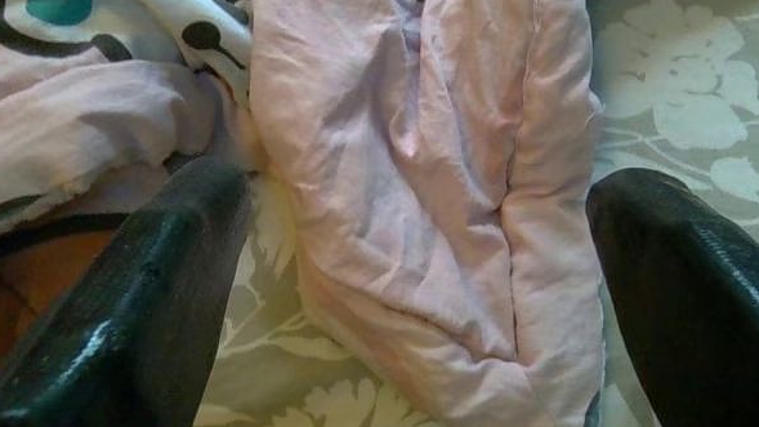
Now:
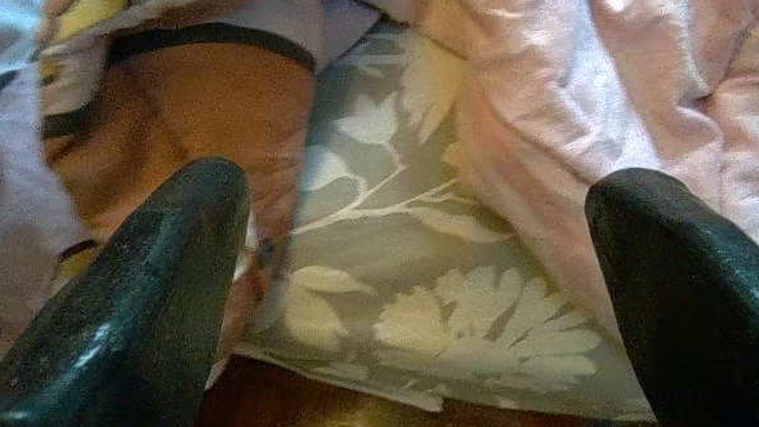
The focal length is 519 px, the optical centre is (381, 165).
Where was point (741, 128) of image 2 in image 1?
[521, 235]
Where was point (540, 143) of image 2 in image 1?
[351, 285]
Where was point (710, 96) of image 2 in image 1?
[499, 209]
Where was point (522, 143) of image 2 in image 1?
[338, 286]
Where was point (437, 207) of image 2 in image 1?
[295, 334]
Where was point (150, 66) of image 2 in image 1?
[13, 266]
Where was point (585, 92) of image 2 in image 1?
[384, 235]
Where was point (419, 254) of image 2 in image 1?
[286, 379]
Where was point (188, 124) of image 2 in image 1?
hidden
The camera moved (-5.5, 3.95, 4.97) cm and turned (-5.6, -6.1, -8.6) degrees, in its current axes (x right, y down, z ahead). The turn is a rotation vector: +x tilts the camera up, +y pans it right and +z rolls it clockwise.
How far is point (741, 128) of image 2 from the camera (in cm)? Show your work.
In image 1: (521, 235)
Lens distortion: small
Corrected for the turn = (521, 235) rotated by (5.6, 6.1, 8.6) degrees = (572, 210)
Shift in x = 572 - 741 = -169 px
Pixels from centre = 572 - 381 = 191 px
Depth = (focal length * move right - pixels from centre * move ahead) / shift = (519 * (-5.5) - 191 * 4.97) / (-169) = (-2854.5 - 949.27) / (-169) = -3803.77 / (-169) = 22.5 cm
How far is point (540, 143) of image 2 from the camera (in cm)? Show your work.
In image 1: (351, 285)
Lens distortion: small
Corrected for the turn = (351, 285) rotated by (5.6, 6.1, 8.6) degrees = (393, 231)
Shift in x = 393 - 540 = -147 px
Pixels from centre = 393 - 381 = 12 px
Depth = (focal length * move right - pixels from centre * move ahead) / shift = (519 * (-5.5) - 12 * 4.97) / (-147) = (-2854.5 - 59.64) / (-147) = -2914.14 / (-147) = 19.8 cm
